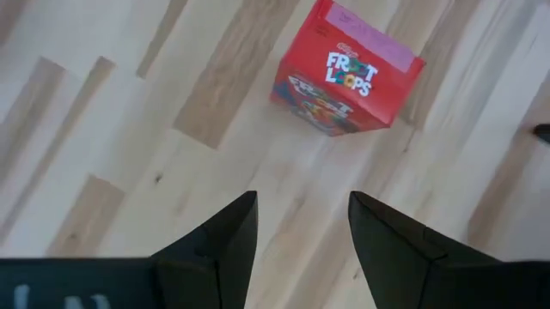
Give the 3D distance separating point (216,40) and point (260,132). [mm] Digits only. 97
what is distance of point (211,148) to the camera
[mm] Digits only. 264
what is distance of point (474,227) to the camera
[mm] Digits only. 289
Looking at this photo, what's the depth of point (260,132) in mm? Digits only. 268
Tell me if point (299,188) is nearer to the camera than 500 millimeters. Yes.
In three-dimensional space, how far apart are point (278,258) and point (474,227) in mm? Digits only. 210
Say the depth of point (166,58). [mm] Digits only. 259
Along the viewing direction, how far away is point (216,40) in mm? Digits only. 263
